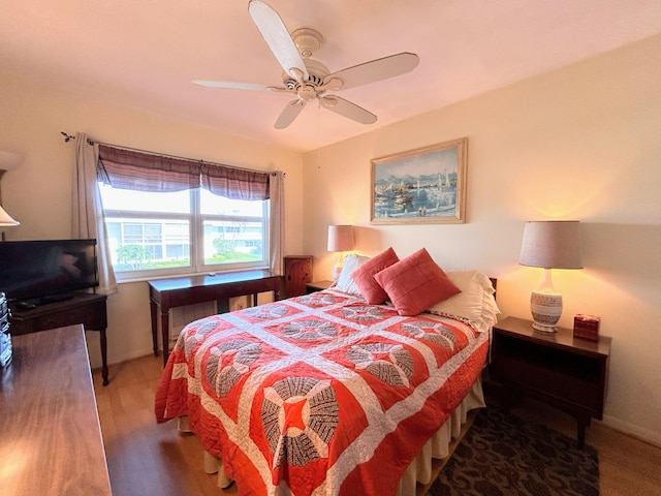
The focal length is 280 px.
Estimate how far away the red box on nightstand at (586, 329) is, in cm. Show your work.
Edges: (573, 327), (599, 327)
Real size: about 17.5 cm
Apparent size = 599 - 573 = 26 px
Depth = focal length * real size / apparent size = 280 * 17.5 / 26 = 188.5 cm
